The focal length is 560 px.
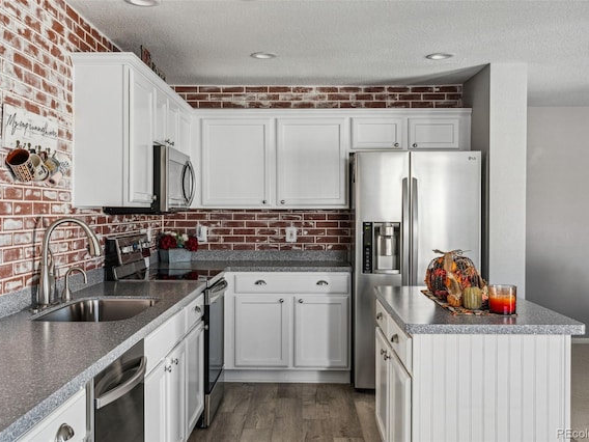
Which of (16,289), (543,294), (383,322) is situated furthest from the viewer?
(543,294)

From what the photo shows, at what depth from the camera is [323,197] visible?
4439 mm

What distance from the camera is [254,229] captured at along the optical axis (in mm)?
4709

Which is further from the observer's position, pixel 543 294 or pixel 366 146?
pixel 543 294

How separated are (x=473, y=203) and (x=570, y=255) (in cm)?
228

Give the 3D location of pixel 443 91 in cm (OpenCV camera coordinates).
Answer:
(123, -107, 466)

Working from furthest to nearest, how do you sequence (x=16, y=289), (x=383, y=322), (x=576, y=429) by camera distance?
(x=576, y=429) > (x=383, y=322) > (x=16, y=289)

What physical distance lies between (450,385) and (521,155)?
93.0 inches

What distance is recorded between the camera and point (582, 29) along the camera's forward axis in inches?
127

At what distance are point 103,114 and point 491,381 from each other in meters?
2.21

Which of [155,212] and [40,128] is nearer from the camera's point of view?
[40,128]

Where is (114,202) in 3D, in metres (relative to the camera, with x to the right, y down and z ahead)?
(-0.91, -0.09, 2.83)

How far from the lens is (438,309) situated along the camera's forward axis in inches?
94.7

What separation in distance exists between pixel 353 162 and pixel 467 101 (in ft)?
3.54

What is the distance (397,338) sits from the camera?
95.6 inches

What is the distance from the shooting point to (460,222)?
13.0 ft

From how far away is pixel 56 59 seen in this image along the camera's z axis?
8.87 ft

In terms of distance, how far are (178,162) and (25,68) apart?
124cm

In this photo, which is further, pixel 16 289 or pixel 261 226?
pixel 261 226

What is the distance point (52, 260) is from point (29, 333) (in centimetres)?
57

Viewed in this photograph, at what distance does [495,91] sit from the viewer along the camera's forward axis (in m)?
3.98

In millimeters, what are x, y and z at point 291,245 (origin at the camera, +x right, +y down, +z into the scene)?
(-22, 204, 4699)

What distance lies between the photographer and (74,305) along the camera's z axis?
2567 mm
